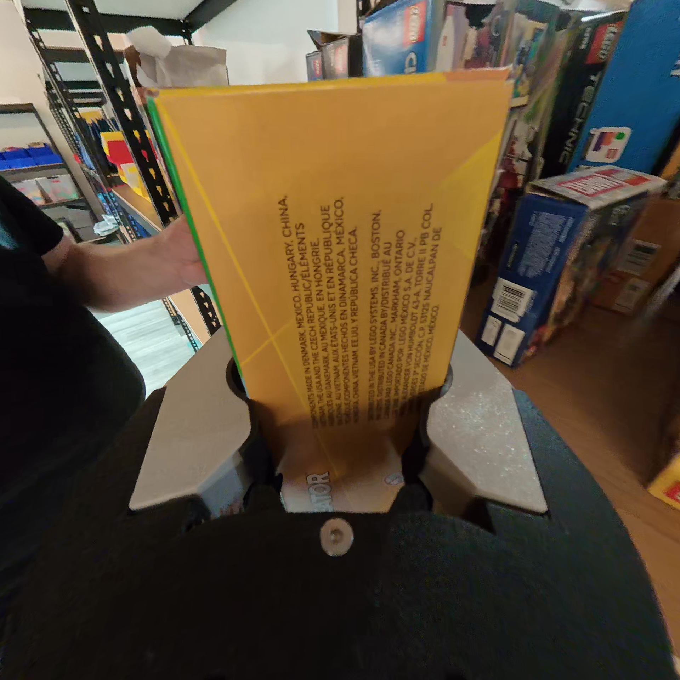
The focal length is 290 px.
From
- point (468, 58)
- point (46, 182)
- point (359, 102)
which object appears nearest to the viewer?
point (359, 102)

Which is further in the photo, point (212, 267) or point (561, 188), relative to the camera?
point (561, 188)

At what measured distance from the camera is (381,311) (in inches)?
2.69

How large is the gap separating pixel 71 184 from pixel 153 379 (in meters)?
4.342

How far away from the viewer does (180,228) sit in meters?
0.310

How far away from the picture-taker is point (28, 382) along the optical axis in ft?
0.850

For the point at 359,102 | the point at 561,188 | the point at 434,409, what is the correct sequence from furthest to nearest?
the point at 561,188 > the point at 434,409 > the point at 359,102

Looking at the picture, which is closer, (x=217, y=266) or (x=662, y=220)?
(x=217, y=266)

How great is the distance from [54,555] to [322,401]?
0.059 metres

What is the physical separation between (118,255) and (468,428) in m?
0.399

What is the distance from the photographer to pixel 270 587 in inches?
1.71

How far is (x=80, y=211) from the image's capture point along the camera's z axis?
4.483m

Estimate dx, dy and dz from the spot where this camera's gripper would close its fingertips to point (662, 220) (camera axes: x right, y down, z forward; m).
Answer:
(0.302, -0.097, 0.115)

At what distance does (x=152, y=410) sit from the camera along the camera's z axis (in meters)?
0.078

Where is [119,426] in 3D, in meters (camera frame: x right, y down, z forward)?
(-0.268, 0.105, 0.346)

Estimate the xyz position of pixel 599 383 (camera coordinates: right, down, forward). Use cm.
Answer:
(22.2, 3.7, 24.5)

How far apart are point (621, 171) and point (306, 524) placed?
0.337 m

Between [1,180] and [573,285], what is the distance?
575 millimetres

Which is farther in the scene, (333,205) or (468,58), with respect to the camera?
(468,58)

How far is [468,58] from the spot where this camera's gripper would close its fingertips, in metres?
0.237

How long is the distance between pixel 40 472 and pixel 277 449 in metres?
0.323

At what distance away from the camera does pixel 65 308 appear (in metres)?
0.309

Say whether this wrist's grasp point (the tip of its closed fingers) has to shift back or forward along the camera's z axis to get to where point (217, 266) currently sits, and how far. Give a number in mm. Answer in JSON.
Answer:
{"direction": "back", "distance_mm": 94}

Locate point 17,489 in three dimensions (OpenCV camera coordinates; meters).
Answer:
(-0.284, 0.132, 0.251)

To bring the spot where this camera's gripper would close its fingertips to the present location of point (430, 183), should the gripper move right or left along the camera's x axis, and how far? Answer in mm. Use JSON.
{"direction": "right", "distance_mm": 17}

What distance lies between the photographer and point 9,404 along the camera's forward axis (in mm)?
244

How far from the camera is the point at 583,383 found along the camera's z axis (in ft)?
0.804
